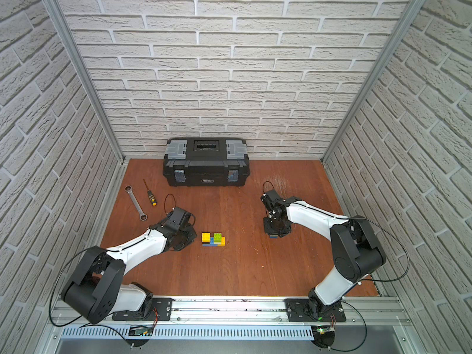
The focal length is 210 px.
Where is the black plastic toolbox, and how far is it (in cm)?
(188, 162), 97.0 cm
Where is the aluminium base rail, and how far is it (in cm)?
(191, 311), 77.1 cm
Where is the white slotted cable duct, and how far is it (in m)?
(103, 332), 0.714 m
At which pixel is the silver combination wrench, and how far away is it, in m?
(142, 216), 0.986 m
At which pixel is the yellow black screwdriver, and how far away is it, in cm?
(151, 198), 102.5 cm
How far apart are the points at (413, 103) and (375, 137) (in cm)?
19.0
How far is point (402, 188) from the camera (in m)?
0.76
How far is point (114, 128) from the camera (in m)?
1.12
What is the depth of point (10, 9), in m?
0.57
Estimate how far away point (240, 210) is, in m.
1.02
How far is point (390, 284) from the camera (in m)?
0.82
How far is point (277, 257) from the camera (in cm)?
88.0
